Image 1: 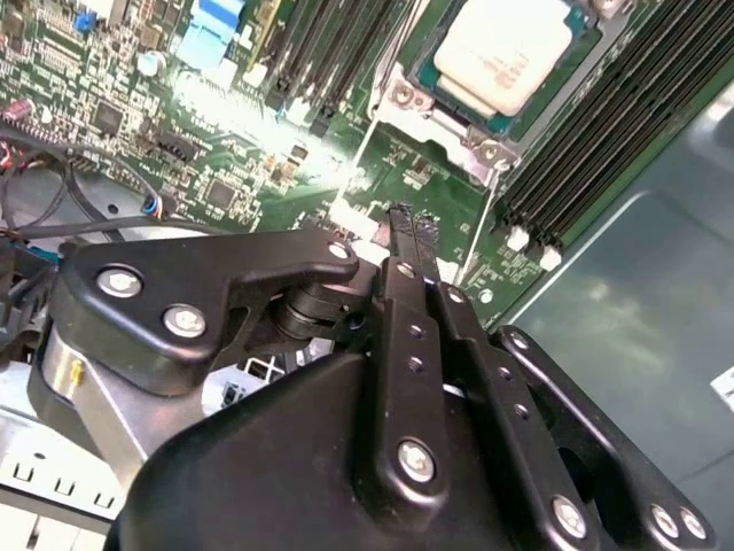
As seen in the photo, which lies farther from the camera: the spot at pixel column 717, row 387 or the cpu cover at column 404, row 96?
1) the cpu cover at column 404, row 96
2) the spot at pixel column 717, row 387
1
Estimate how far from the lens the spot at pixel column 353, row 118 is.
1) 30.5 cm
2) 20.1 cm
2
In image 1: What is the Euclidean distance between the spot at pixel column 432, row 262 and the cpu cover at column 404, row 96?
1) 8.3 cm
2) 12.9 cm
1
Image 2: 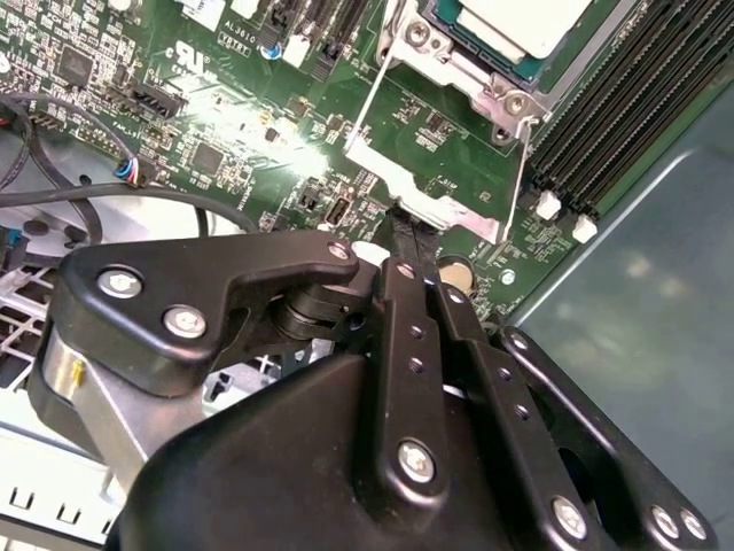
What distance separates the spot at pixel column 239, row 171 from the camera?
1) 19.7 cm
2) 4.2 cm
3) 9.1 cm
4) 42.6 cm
1
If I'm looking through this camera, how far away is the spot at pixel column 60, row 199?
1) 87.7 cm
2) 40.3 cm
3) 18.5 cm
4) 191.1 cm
3
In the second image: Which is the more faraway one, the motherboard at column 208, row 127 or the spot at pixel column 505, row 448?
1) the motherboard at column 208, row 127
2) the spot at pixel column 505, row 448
1
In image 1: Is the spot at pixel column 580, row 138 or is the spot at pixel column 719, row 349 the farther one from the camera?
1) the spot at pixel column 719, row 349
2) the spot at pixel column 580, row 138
2
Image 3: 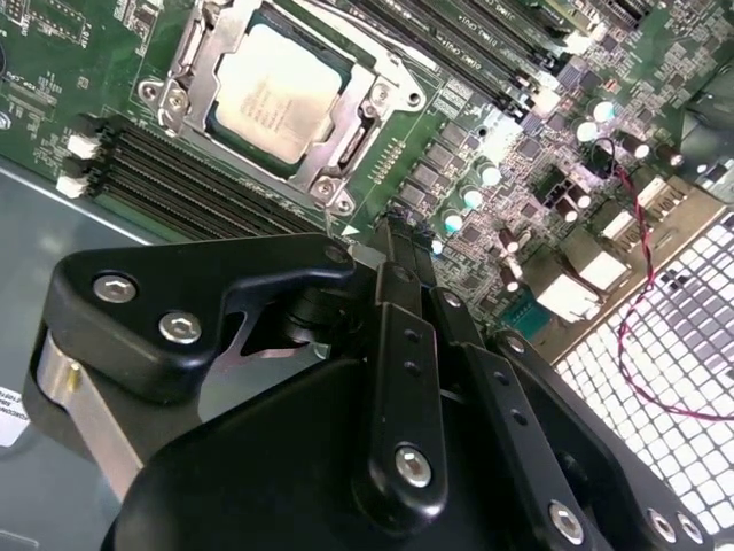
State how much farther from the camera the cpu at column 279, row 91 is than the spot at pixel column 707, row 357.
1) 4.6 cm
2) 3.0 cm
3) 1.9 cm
2
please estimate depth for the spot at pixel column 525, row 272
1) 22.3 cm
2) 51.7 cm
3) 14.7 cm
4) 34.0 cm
1
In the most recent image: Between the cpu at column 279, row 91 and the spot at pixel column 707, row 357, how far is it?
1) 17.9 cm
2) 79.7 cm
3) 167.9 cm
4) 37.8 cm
1
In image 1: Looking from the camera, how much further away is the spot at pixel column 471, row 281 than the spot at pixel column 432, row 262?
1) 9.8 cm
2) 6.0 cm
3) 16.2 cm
1
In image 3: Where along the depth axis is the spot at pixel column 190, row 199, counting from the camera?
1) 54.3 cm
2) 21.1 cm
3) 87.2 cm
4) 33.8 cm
2
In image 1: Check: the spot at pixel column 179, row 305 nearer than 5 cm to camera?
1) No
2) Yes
1
